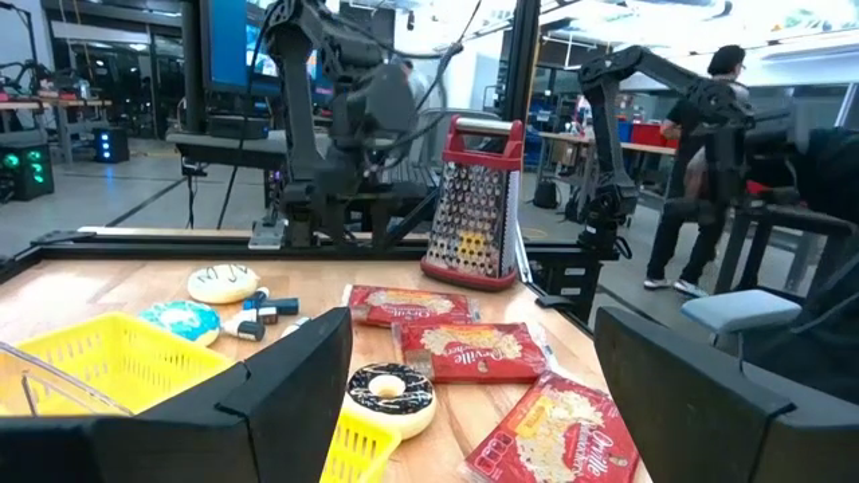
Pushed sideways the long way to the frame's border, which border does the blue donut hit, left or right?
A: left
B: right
B: right
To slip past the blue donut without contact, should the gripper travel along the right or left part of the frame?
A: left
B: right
B: right
